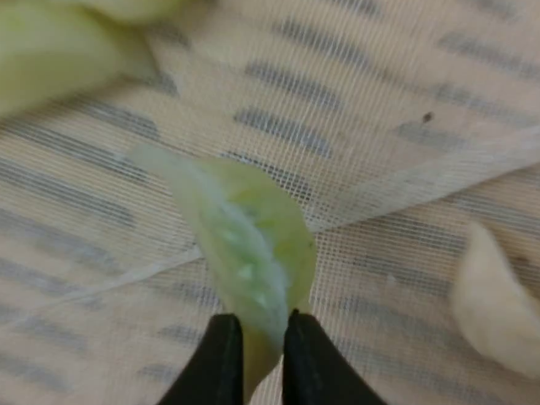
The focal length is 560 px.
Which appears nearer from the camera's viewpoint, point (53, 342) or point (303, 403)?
point (303, 403)

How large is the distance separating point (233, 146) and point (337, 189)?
3.0 cm

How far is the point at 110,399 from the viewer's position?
0.151 metres

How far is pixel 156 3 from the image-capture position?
0.131 m

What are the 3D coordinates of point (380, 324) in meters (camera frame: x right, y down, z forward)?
(0.030, 0.033, 0.154)

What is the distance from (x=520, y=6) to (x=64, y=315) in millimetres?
147

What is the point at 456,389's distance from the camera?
0.155 meters

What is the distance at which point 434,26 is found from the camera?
152 millimetres

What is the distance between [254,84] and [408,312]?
0.244ft

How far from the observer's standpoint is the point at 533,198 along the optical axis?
15.1 centimetres

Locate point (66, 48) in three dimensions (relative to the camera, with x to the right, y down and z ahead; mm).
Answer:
(-47, -36, 129)

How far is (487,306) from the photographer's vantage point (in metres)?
0.155

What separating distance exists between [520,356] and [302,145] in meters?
0.082

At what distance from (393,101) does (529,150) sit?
3.8cm

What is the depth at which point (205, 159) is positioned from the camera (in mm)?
144

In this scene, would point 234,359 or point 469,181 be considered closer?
point 234,359

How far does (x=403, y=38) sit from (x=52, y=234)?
0.354ft

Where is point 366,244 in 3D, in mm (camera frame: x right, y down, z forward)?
(26, 11, 153)

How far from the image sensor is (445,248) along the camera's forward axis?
15.4 cm

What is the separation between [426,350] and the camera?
15.5cm

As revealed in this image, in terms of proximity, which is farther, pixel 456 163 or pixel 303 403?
pixel 456 163
